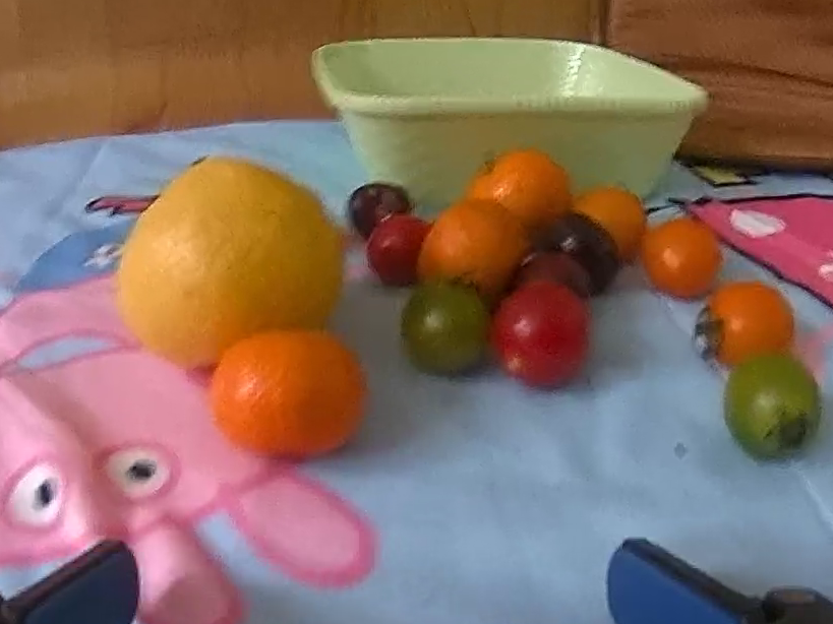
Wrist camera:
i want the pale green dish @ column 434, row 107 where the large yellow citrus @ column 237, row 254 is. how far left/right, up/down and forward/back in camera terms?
Left: 5.7 centimetres, down: 7.2 centimetres and back: 9.0 centimetres
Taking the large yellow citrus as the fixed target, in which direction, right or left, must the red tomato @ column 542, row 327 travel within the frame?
Left
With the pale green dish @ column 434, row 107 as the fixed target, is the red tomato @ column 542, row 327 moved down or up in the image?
Up
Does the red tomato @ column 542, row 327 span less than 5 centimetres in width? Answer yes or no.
Yes
